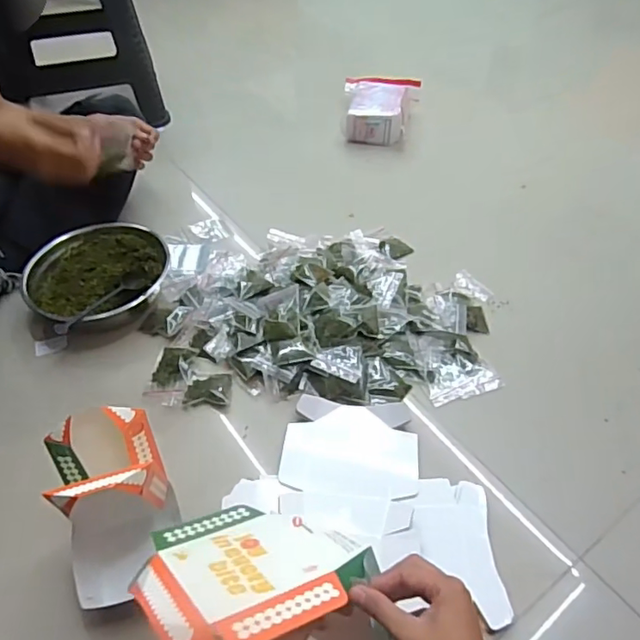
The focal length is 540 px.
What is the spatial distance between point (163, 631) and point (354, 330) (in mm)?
511

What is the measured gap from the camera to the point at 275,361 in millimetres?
798

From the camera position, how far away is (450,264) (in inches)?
38.51

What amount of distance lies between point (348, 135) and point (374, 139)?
62 millimetres

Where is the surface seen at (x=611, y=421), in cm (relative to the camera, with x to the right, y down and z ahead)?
(40.9, 14.3, 75.2)

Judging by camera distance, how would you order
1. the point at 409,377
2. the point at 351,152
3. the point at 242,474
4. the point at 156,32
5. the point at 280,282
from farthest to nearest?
the point at 156,32
the point at 351,152
the point at 280,282
the point at 409,377
the point at 242,474

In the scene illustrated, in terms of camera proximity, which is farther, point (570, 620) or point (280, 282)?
point (280, 282)

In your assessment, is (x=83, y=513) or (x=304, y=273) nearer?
(x=83, y=513)

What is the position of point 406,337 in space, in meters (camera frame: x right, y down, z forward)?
(0.135, 0.028, 0.839)

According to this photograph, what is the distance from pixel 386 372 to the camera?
0.809 metres

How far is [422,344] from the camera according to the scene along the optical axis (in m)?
0.833

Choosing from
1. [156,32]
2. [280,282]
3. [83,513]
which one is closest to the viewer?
[83,513]

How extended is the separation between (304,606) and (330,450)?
13.26 inches

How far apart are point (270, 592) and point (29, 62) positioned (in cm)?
155.4

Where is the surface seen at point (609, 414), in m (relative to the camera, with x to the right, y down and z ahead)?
(0.410, 0.133, 0.759)

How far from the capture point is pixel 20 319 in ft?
2.912

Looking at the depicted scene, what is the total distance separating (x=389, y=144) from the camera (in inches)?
50.64

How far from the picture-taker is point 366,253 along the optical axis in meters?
0.987

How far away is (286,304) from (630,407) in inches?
20.44

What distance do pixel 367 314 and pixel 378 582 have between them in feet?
1.532

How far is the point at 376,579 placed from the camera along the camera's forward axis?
1.428 ft

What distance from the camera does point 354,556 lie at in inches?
17.75
